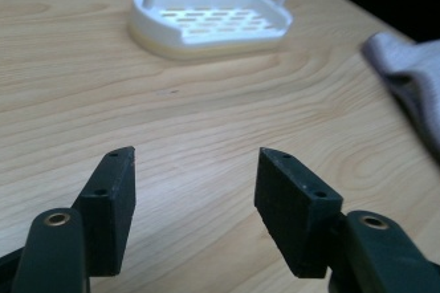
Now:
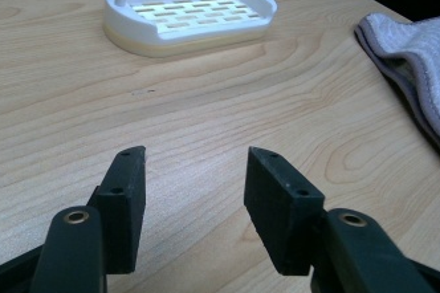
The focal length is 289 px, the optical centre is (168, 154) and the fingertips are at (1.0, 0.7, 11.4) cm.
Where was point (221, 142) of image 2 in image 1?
[241, 144]
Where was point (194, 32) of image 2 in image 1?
[214, 38]
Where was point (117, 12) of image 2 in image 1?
[144, 15]
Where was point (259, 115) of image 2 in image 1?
[275, 121]
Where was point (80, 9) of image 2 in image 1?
[105, 10]
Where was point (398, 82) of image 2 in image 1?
[403, 99]
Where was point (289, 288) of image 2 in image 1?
[303, 288]
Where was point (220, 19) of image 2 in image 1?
[238, 28]
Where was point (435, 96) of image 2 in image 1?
[438, 113]
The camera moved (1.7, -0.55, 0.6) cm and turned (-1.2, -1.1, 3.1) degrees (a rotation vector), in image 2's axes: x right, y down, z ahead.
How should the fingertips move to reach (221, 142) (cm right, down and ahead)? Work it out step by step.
Match in image 1: (241, 144)
Lens distortion: small
Corrected for the turn = (241, 144) rotated by (1.2, 1.1, -3.1) degrees = (246, 134)
Disparity in x = 246 − 221 = 25 px
Pixels from centre = 246 − 168 = 78 px
Depth = (focal length × move right − pixels from centre × move ahead) ÷ disparity = (289 × 1.7 − 78 × 0.6) ÷ 25 = (491.3 − 46.8) ÷ 25 = 444.5 ÷ 25 = 17.8 cm
Right of the camera = (x − centre x) × depth ÷ focal length = (221 − 168) × 17.8 ÷ 289 = 3.3 cm
Down from the camera = (y − centre y) × depth ÷ focal length = (142 − 154) × 17.8 ÷ 289 = -0.7 cm
From the fingertips = (right, down, depth) − fingertips = (3.3, -0.7, 17.8) − (1.0, 0.7, 11.4) = (2.3, -1.4, 6.4) cm
Is that point where the fingertips would close? no
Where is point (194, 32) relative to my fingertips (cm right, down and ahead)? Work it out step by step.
Match in image 1: (214, 38)
Lens distortion: small
Corrected for the turn = (214, 38) rotated by (1.2, 1.1, -3.1) degrees = (214, 28)
Disparity in x = 214 − 194 = 20 px
Pixels from centre = 214 − 168 = 46 px
Depth = (focal length × move right − pixels from centre × move ahead) ÷ disparity = (289 × 1.7 − 46 × 0.6) ÷ 20 = (491.3 − 27.6) ÷ 20 = 463.7 ÷ 20 = 23.2 cm
Right of the camera = (x − centre x) × depth ÷ focal length = (194 − 168) × 23.2 ÷ 289 = 2.1 cm
Down from the camera = (y − centre y) × depth ÷ focal length = (32 − 154) × 23.2 ÷ 289 = -9.8 cm
From the fingertips = (right, down, depth) − fingertips = (2.1, -9.8, 23.2) − (1.0, 0.7, 11.4) = (1.1, -10.5, 11.8) cm
Is that point where the fingertips would close? no
